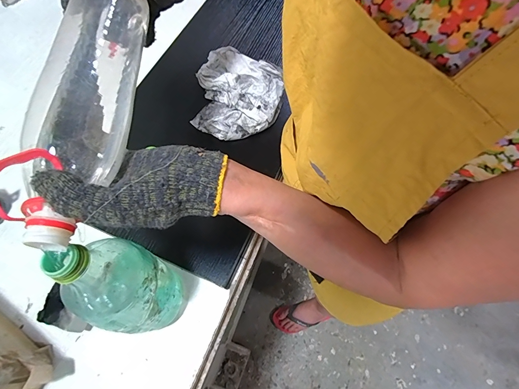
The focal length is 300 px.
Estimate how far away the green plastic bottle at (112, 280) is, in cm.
31.7
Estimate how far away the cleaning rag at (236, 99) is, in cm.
49.6
